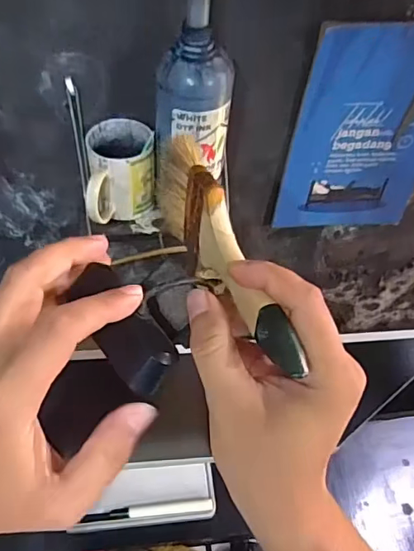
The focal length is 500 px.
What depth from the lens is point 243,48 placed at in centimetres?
61.1

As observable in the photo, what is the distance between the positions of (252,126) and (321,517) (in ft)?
1.788

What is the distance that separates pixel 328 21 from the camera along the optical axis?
59.8 cm

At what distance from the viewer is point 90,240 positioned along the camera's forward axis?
0.278 m

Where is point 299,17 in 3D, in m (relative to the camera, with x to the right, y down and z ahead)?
(0.100, -0.278, 0.599)

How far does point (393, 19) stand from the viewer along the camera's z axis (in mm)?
621

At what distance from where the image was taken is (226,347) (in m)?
0.250

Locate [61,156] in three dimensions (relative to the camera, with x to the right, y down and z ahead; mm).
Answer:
(-191, -151, 670)

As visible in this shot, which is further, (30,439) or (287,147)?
(287,147)

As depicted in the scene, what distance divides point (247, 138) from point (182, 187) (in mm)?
394

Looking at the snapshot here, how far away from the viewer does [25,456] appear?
0.226 metres

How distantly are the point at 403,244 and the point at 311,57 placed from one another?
41.2 centimetres

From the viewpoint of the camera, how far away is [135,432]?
9.72 inches

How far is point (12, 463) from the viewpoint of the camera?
22.5 centimetres

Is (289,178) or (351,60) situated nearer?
(351,60)

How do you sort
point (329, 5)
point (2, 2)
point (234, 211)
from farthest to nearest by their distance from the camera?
1. point (234, 211)
2. point (329, 5)
3. point (2, 2)

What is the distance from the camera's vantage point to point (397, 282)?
3.293 ft

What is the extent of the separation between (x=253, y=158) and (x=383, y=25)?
218 mm

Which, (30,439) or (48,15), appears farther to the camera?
(48,15)

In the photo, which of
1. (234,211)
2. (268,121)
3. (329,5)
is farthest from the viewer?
(234,211)

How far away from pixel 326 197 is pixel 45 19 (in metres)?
0.450

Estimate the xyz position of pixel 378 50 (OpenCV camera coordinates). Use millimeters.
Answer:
(195, -253, 625)

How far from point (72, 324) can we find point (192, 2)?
0.395m
